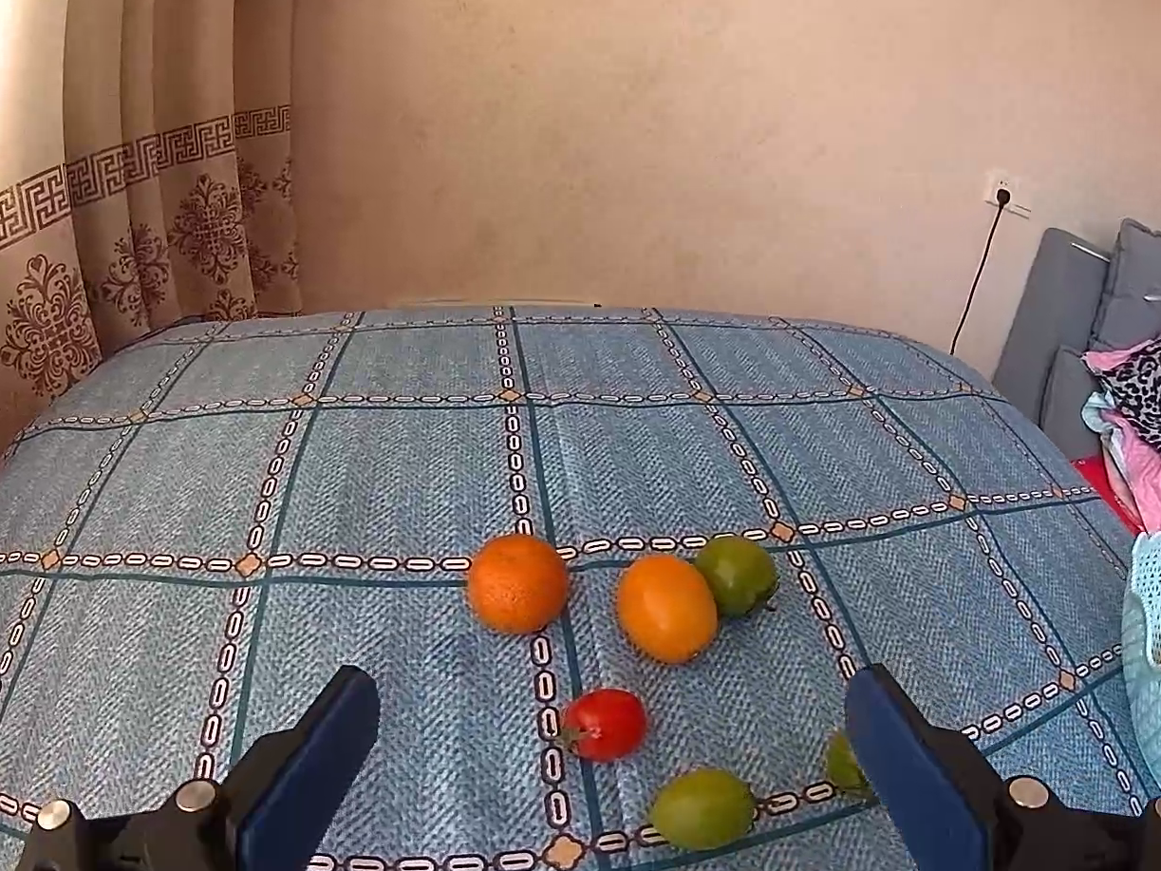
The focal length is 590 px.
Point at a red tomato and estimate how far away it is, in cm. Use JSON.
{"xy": [605, 723], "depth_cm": 17.7}
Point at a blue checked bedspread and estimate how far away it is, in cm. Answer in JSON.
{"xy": [386, 495], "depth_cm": 26.7}
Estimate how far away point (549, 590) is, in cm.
21.3
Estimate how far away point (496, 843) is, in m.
0.160
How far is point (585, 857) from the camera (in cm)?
15.9
